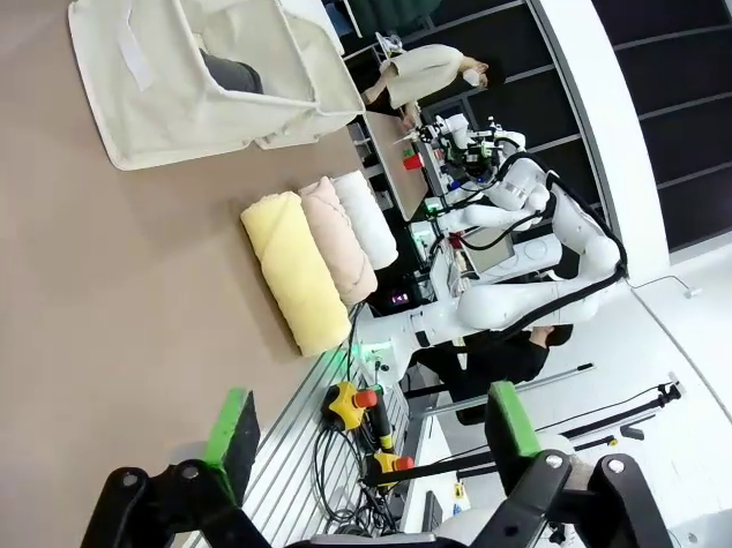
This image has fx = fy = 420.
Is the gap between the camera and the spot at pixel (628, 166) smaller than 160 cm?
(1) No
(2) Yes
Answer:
1
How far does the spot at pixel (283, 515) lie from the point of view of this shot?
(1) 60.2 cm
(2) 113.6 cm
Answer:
1
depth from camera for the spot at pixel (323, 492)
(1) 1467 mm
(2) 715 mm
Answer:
2
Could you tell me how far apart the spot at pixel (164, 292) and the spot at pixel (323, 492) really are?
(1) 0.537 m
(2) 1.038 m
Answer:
1
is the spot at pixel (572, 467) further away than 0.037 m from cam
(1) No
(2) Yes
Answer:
2
